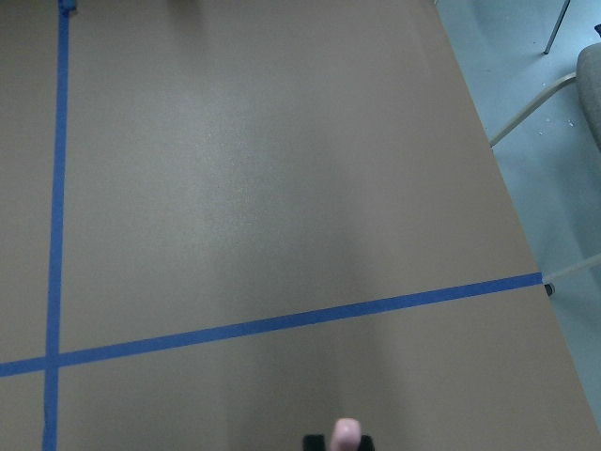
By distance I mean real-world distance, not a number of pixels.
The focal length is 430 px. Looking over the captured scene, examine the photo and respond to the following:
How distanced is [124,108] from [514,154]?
54.92 inches

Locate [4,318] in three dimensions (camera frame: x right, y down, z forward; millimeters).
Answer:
(-234, 75, 340)

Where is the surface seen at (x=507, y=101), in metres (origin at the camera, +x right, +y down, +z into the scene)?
(0.749, -0.448, 1.578)

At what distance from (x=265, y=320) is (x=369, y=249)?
10.6cm

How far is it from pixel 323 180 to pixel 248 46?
17.1cm

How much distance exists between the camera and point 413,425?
0.322 m

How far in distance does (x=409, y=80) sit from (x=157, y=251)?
29.6cm

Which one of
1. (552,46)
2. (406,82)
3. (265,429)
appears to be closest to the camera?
(265,429)

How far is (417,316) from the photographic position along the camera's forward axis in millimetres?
352

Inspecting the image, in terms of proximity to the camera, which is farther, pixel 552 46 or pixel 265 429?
pixel 552 46

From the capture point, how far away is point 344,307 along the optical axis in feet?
1.159

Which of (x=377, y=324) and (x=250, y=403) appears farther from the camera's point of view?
(x=377, y=324)

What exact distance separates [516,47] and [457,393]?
1724 millimetres

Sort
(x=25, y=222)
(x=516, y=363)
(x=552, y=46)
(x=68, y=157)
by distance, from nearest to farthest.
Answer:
(x=516, y=363) → (x=25, y=222) → (x=68, y=157) → (x=552, y=46)

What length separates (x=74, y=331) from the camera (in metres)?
0.339

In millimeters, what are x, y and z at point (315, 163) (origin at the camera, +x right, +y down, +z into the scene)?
(12, -56, 401)

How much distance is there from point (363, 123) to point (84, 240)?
273mm

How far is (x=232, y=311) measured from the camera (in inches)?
13.74

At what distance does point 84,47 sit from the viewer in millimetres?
441

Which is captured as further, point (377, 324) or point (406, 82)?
point (406, 82)

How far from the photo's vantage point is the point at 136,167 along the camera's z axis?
39.3 centimetres

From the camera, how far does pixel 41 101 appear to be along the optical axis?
41.6cm

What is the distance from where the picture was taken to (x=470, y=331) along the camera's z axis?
1.145ft
